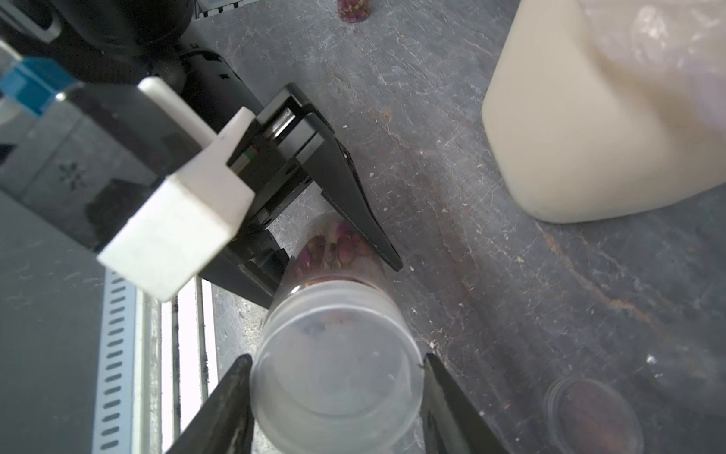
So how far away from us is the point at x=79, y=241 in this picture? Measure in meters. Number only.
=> 0.064
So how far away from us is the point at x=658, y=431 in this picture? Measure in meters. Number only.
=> 0.275
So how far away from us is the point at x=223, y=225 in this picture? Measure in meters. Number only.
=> 0.070
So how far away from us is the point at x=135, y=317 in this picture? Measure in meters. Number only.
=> 0.308
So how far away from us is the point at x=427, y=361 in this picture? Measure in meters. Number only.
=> 0.092
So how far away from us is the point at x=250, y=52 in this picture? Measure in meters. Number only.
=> 0.445
